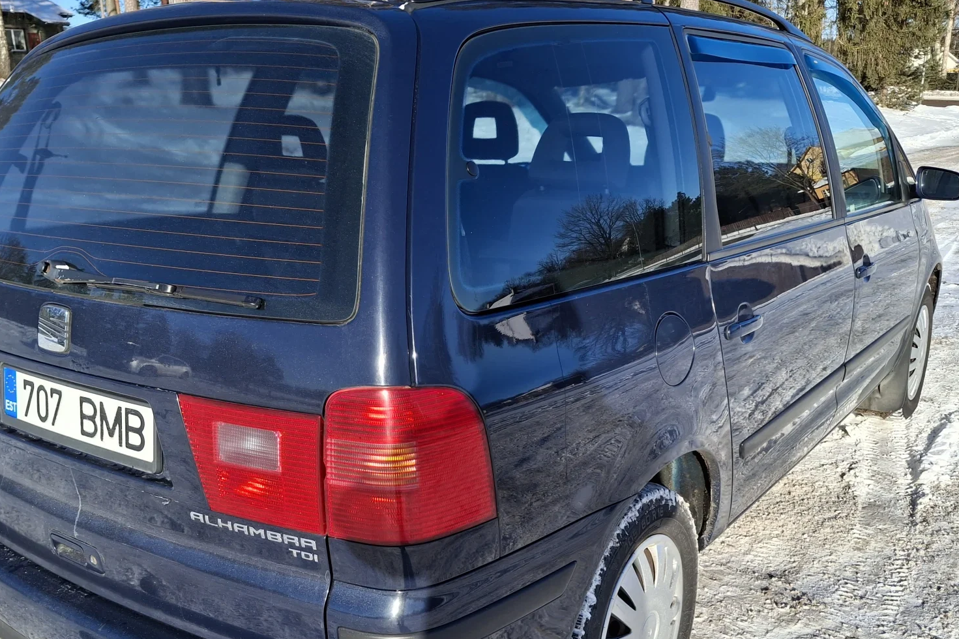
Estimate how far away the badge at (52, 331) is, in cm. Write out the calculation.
Edges: (55, 304), (55, 352)
True size ≈ 9.1 cm
Apparent size = 352 - 304 = 48 px
Focal length ≈ 900 px
Depth = focal length · true size / apparent size = 900 · 9.1 / 48 = 170.6 cm
